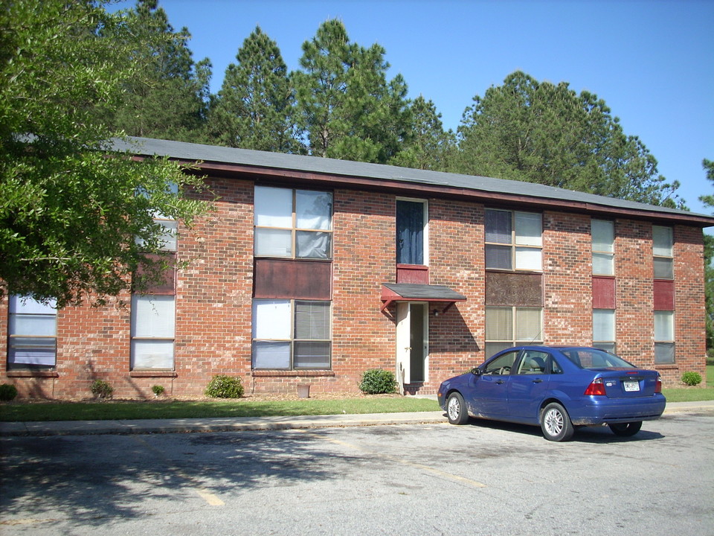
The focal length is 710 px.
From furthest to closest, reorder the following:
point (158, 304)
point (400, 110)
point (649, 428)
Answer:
point (400, 110) > point (158, 304) > point (649, 428)

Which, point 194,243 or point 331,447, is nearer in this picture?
point 331,447

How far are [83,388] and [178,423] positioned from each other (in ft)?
16.4

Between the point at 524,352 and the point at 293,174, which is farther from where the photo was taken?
the point at 293,174

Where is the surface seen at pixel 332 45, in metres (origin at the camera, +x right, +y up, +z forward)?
(-1.47, 13.18, 41.72)

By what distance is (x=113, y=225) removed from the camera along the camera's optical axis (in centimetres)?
841

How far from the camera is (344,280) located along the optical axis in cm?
1892

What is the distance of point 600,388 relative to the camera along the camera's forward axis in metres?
11.1

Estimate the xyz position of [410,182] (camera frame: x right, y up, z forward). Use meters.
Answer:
(1.48, 2.34, 19.36)

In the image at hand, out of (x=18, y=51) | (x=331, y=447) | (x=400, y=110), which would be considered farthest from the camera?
(x=400, y=110)

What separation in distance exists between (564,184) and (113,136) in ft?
131

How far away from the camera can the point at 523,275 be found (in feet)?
70.2

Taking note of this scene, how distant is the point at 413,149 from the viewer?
3978 cm

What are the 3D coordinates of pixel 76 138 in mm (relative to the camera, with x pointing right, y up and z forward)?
(-3350, 1548, 8414)

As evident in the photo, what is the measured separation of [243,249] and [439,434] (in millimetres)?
7802

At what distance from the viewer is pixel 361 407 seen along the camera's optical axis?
51.5 ft

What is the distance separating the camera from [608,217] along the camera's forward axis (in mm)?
23094

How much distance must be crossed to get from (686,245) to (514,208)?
7451 millimetres

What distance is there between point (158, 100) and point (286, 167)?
21.8 metres

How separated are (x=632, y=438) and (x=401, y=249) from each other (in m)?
9.05

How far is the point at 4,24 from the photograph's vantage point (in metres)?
7.90

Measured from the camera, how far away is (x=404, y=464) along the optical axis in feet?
31.0

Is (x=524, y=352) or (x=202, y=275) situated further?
(x=202, y=275)
